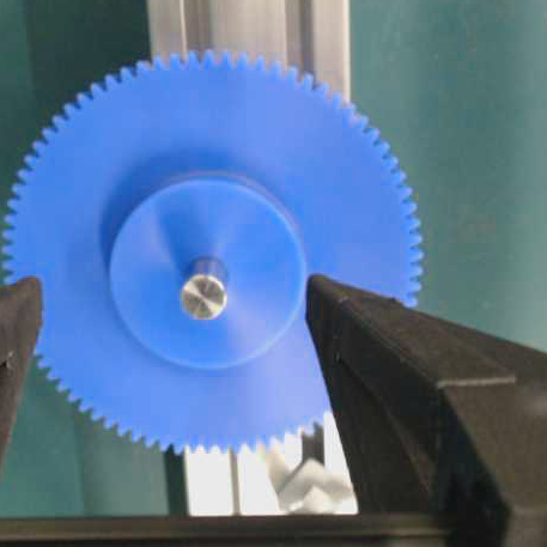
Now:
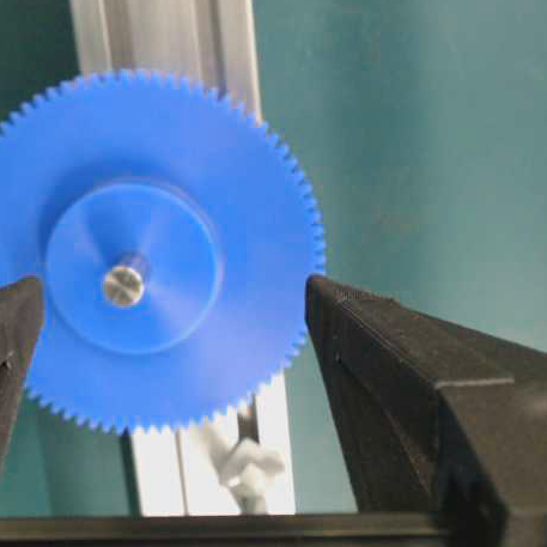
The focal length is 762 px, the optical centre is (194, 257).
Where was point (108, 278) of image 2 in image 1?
[187, 287]
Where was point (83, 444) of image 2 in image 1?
[121, 455]
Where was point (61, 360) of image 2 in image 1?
[119, 372]
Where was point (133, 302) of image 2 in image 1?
[214, 314]
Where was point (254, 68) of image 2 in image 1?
[345, 53]
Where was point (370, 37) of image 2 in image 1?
[466, 22]
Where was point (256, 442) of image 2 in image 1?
[321, 463]
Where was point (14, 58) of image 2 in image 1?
[69, 32]
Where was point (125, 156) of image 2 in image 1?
[203, 147]
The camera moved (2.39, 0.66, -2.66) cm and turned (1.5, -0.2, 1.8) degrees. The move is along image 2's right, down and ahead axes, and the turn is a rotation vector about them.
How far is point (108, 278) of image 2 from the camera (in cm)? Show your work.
Match in image 1: (187, 287)
Lens distortion: small
With the camera's turn undone = (187, 287) rotated by (-1.5, 0.2, -1.8) degrees = (191, 307)
Disparity in x = 191 − 108 = 83 px
Pixels from centre = 191 − 194 = -3 px
Depth = (focal length × move right − pixels from centre × move ahead) / disparity = (762 × 2.39 − (-3) × (-2.66)) / 83 = (1821.18 − 7.98) / 83 = 1813.2 / 83 = 21.8 cm
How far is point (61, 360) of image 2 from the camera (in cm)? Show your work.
Match in image 1: (119, 372)
Lens distortion: small
With the camera's turn undone = (119, 372) rotated by (-1.5, 0.2, -1.8) degrees = (125, 395)
Disparity in x = 125 − 61 = 64 px
Pixels from centre = 125 − 194 = -69 px
Depth = (focal length × move right − pixels from centre × move ahead) / disparity = (762 × 2.39 − (-69) × (-2.66)) / 64 = (1821.18 − 183.54) / 64 = 1637.64 / 64 = 25.6 cm
